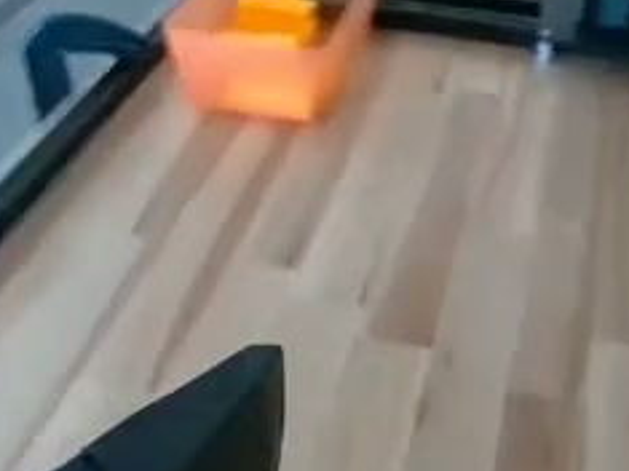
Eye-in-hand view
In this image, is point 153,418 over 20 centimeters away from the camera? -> no
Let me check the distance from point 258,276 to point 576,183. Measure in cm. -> 23.5 centimeters
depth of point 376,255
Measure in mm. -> 541 millimeters
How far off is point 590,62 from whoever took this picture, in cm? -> 73.0 centimeters
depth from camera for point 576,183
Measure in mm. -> 594 millimeters
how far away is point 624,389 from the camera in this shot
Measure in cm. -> 45.1 centimeters
